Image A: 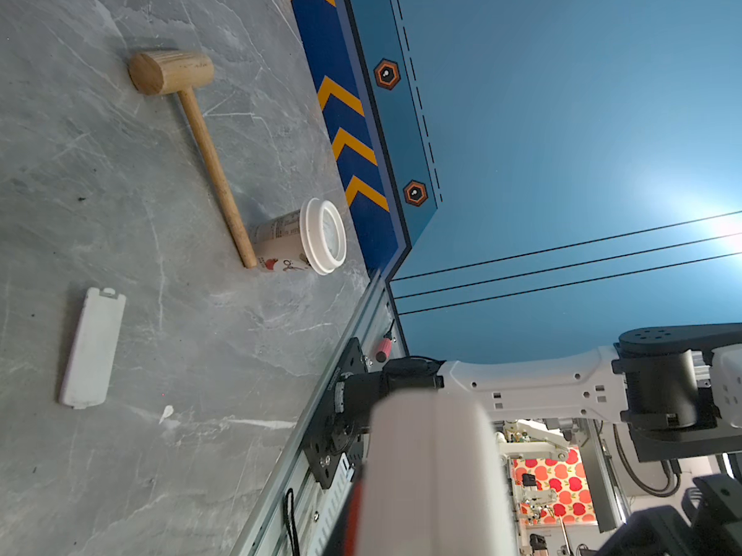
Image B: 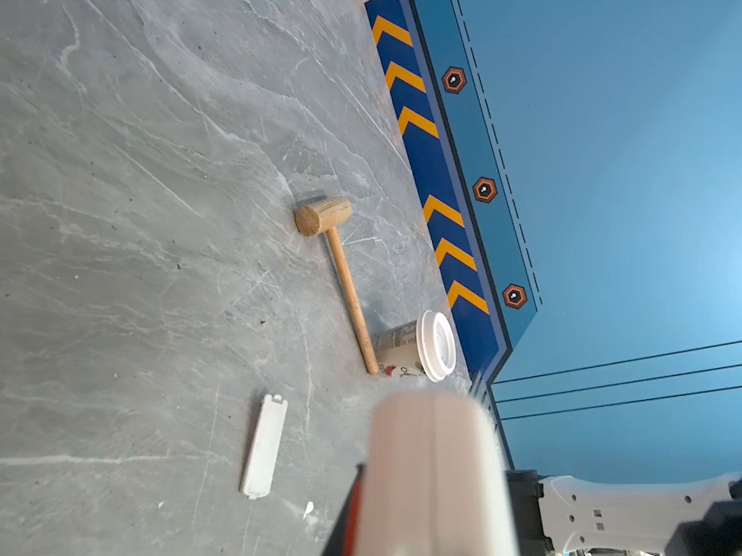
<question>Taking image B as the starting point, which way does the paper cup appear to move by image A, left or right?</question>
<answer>Left.</answer>
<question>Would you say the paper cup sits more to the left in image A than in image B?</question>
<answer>Yes.</answer>
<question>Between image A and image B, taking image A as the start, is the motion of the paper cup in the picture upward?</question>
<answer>No.</answer>
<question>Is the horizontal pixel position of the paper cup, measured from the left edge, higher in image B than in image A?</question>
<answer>Yes.</answer>
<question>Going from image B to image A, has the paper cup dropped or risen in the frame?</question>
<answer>Risen.</answer>
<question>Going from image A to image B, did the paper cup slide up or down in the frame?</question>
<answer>Down.</answer>
